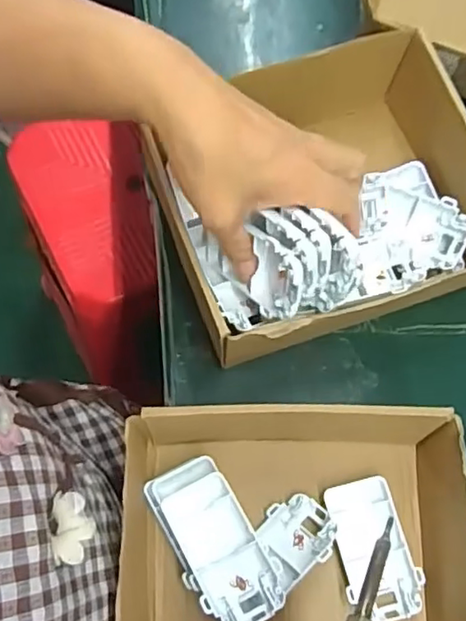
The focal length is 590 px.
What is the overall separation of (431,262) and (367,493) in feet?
0.580

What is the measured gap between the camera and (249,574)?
1.116 ft

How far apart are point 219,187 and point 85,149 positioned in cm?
50.9

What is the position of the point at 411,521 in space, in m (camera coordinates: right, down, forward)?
(0.127, 0.152, 0.396)

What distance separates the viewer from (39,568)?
0.278 metres

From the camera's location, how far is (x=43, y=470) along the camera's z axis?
0.311m

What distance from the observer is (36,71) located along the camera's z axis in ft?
1.164

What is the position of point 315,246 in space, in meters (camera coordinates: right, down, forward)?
(0.049, -0.032, 0.365)

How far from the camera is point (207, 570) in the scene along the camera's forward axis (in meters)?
0.347

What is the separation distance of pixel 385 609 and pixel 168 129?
0.329 m

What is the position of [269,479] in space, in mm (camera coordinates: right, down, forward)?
(27, 125, 410)

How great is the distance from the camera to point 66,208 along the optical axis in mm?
806

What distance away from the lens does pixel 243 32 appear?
1.800ft

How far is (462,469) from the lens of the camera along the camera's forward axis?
34.9cm

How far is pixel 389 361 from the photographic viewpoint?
444 mm

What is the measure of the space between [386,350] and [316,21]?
29.5 cm
